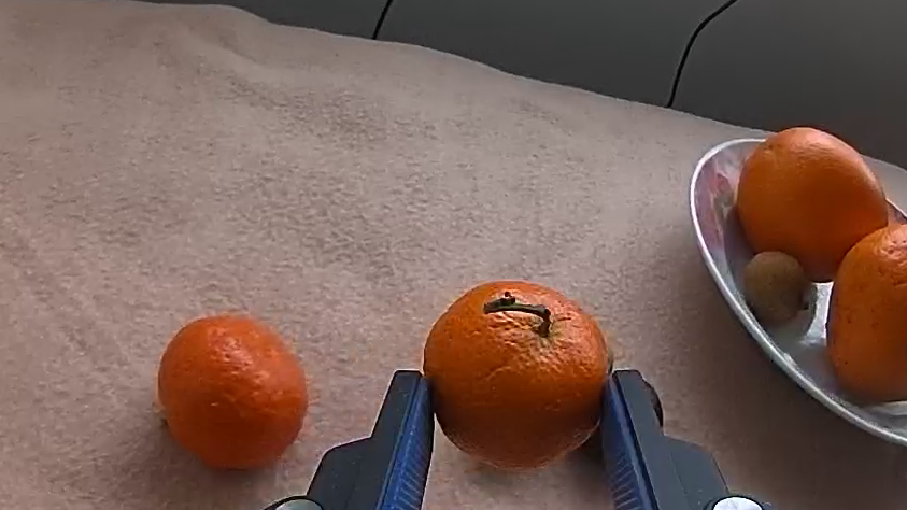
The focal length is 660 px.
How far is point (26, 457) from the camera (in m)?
0.13
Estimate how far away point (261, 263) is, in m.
0.21
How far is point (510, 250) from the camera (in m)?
0.25
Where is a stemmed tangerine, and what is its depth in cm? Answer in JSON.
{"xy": [518, 373], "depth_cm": 11.4}
